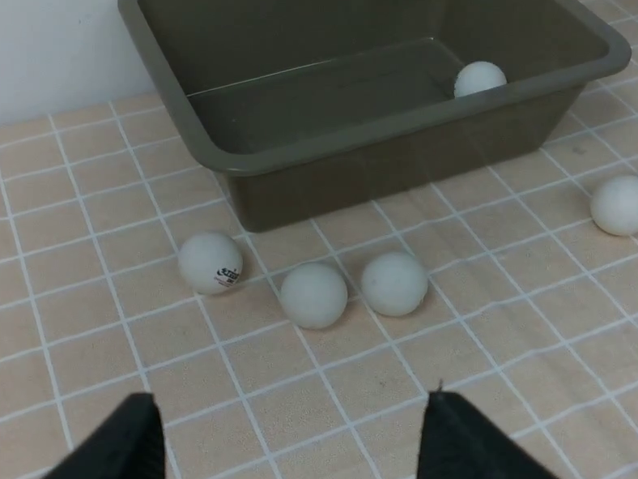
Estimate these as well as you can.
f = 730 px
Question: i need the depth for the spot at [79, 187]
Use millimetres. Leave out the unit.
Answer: 523

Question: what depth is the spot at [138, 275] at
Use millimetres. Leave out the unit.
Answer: 470

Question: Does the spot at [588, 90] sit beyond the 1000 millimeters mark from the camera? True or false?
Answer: False

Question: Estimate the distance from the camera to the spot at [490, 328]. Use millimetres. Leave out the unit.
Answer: 453

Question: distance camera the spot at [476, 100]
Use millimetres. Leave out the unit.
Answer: 459

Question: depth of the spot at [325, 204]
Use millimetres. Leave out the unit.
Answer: 500

